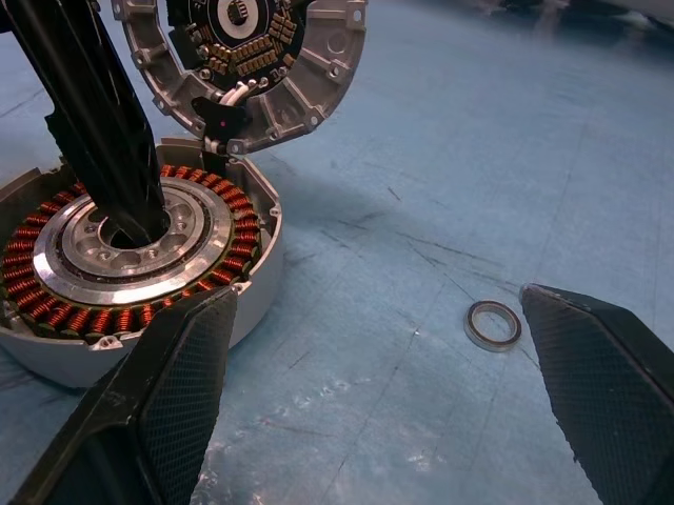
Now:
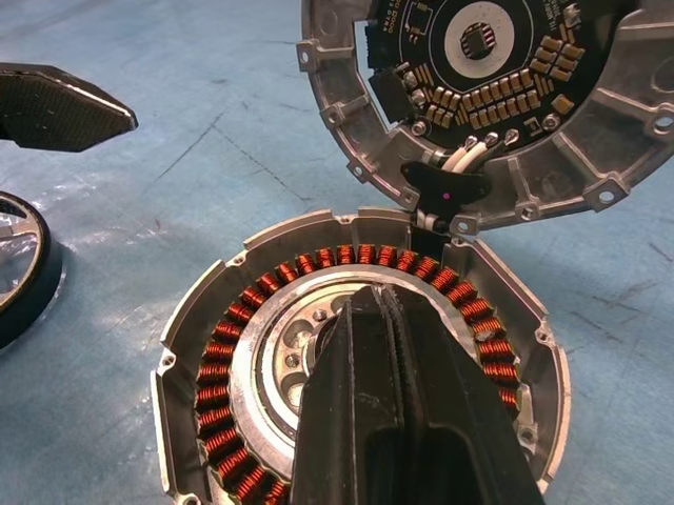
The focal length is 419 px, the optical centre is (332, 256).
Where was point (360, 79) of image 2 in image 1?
[160, 31]
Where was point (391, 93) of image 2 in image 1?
[185, 46]
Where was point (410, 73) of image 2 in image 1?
[197, 31]
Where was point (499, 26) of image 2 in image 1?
[249, 4]
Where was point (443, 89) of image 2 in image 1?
[219, 45]
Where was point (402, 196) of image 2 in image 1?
[194, 125]
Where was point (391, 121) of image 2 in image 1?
[186, 68]
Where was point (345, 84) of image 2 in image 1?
[150, 34]
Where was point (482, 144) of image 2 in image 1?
[245, 86]
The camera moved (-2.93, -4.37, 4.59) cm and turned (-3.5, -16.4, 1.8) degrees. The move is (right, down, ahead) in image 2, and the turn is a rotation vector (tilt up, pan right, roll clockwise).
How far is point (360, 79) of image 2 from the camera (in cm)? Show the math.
Match in image 1: (160, 31)
Lens distortion: small
Corrected for the turn = (160, 31) rotated by (3.5, 16.4, -1.8) degrees = (278, 19)
Disparity in x = 278 − 360 = -82 px
Pixels from centre = 278 − 332 = -54 px
Depth = (focal length × move right − pixels from centre × move ahead) / disparity = (419 × (-2.93) − (-54) × 4.59) / (-82) = (-1227.67 − (-247.86)) / (-82) = -979.81 / (-82) = 11.9 cm
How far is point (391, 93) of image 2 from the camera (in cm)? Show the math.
Match in image 1: (185, 46)
Lens distortion: small
Corrected for the turn = (185, 46) rotated by (3.5, 16.4, -1.8) degrees = (301, 29)
Disparity in x = 301 − 391 = -90 px
Pixels from centre = 301 − 332 = -31 px
Depth = (focal length × move right − pixels from centre × move ahead) / disparity = (419 × (-2.93) − (-31) × 4.59) / (-90) = (-1227.67 − (-142.29)) / (-90) = -1085.38 / (-90) = 12.1 cm
